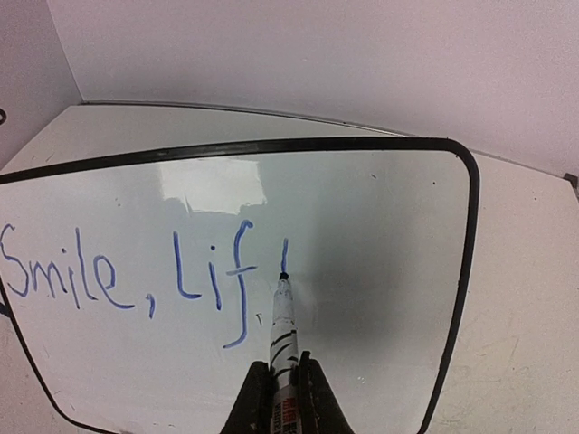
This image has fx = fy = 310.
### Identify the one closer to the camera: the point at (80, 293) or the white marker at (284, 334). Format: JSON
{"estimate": "white marker at (284, 334)"}

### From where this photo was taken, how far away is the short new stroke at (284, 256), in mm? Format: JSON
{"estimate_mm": 138}

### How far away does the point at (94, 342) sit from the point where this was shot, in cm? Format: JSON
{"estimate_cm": 15.7}

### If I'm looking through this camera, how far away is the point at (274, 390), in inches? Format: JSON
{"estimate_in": 3.1}

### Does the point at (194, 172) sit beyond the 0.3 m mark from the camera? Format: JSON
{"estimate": false}

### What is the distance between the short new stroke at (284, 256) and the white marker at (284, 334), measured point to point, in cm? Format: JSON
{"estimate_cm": 4.1}

